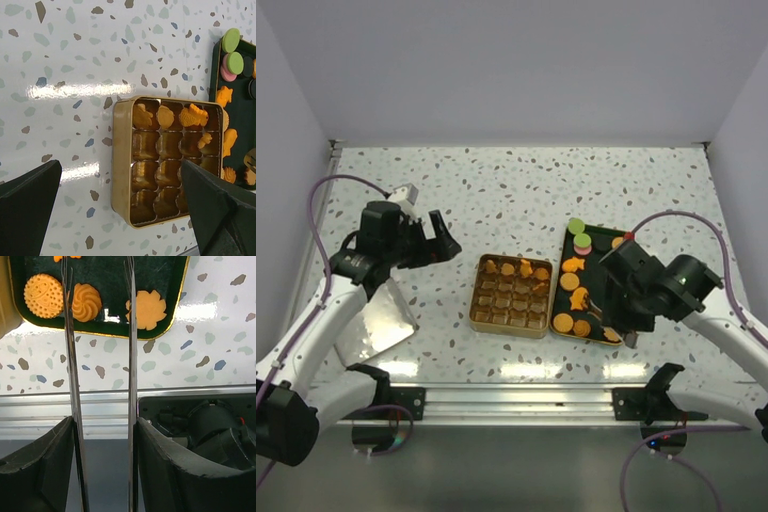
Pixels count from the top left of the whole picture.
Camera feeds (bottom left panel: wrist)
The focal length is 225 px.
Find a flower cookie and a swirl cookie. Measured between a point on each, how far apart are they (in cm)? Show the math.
Flower cookie: pixel (146, 309), depth ≈ 24.5 cm
Swirl cookie: pixel (86, 303), depth ≈ 24.9 cm
Offset in the image plane ≈ 6.7 cm
Depth offset = 24.9 - 24.5 = 0.4 cm
Total distance = √(offset in the image plane² + depth offset²) = √(6.7² + 0.4²) = 6.7 cm
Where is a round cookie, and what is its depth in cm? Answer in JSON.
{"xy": [42, 296], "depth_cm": 25.2}
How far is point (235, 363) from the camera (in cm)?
28.5
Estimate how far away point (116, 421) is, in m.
0.35
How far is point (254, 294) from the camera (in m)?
0.24
